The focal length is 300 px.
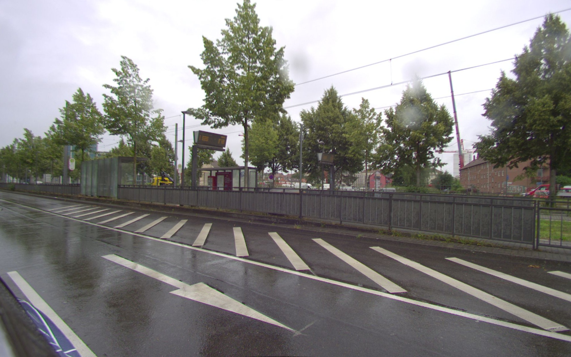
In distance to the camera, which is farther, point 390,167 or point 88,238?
point 390,167

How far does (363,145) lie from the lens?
20078 mm

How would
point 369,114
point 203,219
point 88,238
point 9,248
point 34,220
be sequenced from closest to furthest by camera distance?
point 9,248 < point 88,238 < point 203,219 < point 34,220 < point 369,114

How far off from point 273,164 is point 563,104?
30.1 metres

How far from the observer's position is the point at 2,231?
31.2 ft

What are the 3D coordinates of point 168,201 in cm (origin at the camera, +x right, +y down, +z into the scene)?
(-561, 115, 1474)

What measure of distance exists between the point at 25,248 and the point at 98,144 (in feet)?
70.5

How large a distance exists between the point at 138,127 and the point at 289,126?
25446 mm

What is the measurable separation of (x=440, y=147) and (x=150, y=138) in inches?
1027

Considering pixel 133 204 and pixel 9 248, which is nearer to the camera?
pixel 9 248

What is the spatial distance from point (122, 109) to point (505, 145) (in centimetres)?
2927

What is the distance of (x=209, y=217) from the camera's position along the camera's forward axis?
1197cm

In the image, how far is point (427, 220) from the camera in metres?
7.02

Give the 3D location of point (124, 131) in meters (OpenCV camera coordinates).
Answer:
(-9.05, -2.58, 17.17)

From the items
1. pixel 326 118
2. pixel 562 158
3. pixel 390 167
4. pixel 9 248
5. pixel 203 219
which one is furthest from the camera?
pixel 326 118

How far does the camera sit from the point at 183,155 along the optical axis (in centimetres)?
1422

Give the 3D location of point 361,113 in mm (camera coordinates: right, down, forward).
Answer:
(5531, -4277, 20384)

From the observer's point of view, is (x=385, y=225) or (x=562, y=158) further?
(x=562, y=158)

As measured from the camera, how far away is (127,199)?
1769cm

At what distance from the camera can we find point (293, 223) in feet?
30.5

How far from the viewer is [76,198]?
925 inches

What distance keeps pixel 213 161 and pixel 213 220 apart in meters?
23.0

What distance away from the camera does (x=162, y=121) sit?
19495 mm
